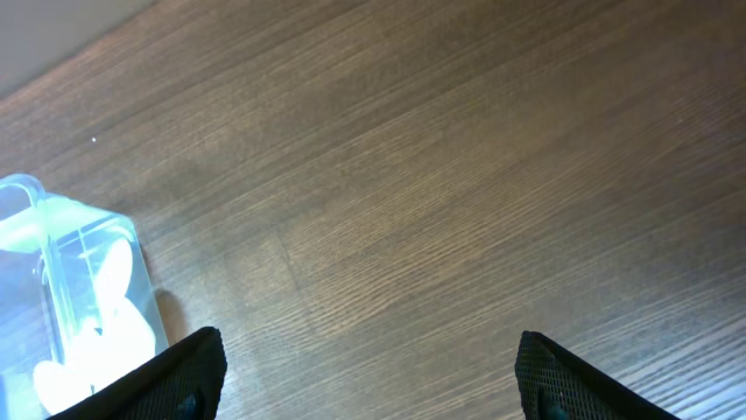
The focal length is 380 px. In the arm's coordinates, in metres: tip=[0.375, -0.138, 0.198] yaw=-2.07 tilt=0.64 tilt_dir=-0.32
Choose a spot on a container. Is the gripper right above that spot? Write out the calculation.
Container: pixel (89, 330)
Spot straight below the gripper: (404, 305)
Error right in the picture ≈ -0.275 m
Error up in the picture ≈ -0.028 m
Picture right, in the arm's axes = (cos(yaw), sin(yaw)) = (cos(-2.07), sin(-2.07)) = (-0.479, -0.878)
Picture up, in the arm's axes = (-sin(yaw), cos(yaw)) = (0.878, -0.479)
Move = error right * picture right + error up * picture up = -0.275 * (-0.479, -0.878) + (-0.028) * (0.878, -0.479) = (0.107, 0.255) m
Target = tip + move = (0.375, -0.138) + (0.107, 0.255) = (0.482, 0.117) m
Distance to move = sqrt(0.107^2 + 0.255^2) = 0.277 m
Lined up (within 0.02 m)? 0.277 >= 0.02, so no
